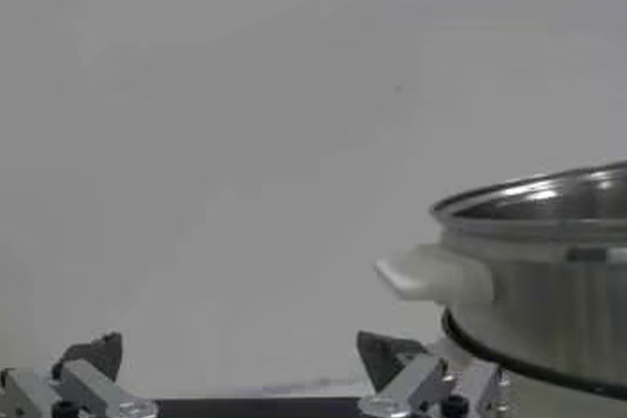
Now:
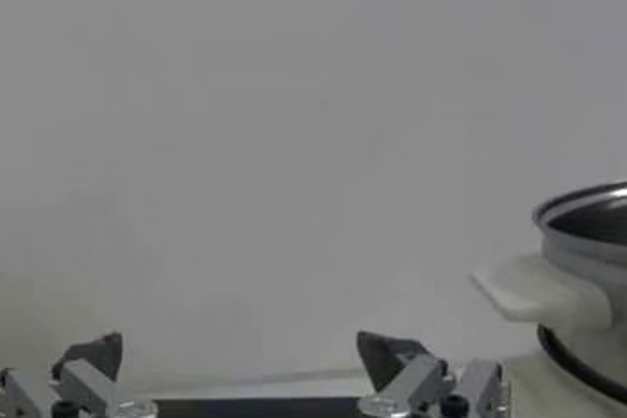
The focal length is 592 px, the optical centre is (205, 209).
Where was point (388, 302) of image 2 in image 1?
[317, 316]
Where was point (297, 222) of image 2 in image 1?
[225, 240]
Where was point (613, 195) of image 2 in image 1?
[503, 194]
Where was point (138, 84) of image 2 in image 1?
[64, 108]
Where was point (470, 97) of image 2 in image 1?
[383, 114]
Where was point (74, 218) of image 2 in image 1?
[0, 245]
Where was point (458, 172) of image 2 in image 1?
[376, 185]
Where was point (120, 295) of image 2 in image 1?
[50, 322]
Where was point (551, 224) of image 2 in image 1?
[449, 217]
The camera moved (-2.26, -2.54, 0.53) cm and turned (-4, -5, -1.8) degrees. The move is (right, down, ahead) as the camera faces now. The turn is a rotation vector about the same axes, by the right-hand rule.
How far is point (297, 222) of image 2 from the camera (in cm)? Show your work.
Same point in image 1: (225, 240)
Lens distortion: small
With the camera's turn undone = (225, 240) rotated by (4, 5, 1.8) degrees = (277, 200)
Shift in y = 200 - 222 = -22 px
Pixels from centre = 200 - 209 = -9 px
Depth = (focal length * move down - pixels from centre * move ahead) / shift = (592 * (-2.54) - (-9) * 0.53) / (-22) = (-1503.68 - (-4.77)) / (-22) = -1498.91 / (-22) = 68.1 cm
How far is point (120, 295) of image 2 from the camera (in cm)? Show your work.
Same point in image 1: (50, 322)
Lens distortion: small
With the camera's turn undone = (50, 322) rotated by (4, 5, 1.8) degrees = (103, 274)
Shift in y = 274 - 295 = -21 px
Pixels from centre = 274 - 209 = 65 px
Depth = (focal length * move down - pixels from centre * move ahead) / shift = (592 * (-2.54) - 65 * 0.53) / (-21) = (-1503.68 - 34.45) / (-21) = -1538.13 / (-21) = 73.2 cm
